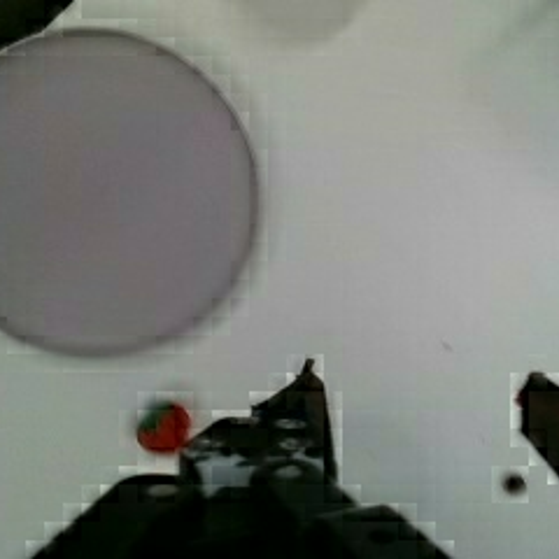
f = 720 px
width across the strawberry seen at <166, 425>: 4.0cm
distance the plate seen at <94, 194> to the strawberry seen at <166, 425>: 18.0cm
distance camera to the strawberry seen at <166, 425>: 54.1cm
